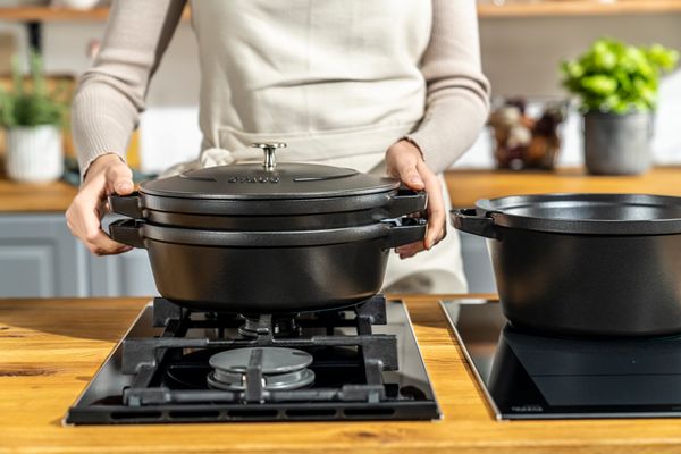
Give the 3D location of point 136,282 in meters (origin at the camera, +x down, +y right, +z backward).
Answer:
(0.13, -0.48, -2.36)

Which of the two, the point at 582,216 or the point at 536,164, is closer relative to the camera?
the point at 582,216

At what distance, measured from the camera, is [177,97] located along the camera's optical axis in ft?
9.65

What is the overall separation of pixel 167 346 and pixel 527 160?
2.07 meters

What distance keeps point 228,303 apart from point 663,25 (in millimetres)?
2392

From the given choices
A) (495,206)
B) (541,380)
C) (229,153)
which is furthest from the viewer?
(229,153)

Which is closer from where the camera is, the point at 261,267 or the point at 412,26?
the point at 261,267

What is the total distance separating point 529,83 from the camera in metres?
2.94

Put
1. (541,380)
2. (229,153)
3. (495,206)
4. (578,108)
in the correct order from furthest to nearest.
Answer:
(578,108), (229,153), (495,206), (541,380)

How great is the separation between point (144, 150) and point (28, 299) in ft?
5.68

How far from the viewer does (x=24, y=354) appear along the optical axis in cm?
95

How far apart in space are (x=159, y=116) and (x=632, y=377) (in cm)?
229

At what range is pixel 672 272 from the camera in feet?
2.97

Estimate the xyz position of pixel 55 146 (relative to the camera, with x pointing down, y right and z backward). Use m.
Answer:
(-0.22, -0.78, -2.74)

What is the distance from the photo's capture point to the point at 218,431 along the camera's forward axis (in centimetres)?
72

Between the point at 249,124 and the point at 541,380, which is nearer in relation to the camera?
the point at 541,380

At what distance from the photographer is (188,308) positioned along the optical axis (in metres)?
0.91

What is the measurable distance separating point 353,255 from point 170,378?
19 cm

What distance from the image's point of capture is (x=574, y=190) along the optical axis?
2.39 metres

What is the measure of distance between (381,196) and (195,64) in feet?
7.12

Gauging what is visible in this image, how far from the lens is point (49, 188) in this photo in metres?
2.64

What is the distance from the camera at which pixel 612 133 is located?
258cm

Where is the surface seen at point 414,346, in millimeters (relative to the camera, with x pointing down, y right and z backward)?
(112, 70, -936)
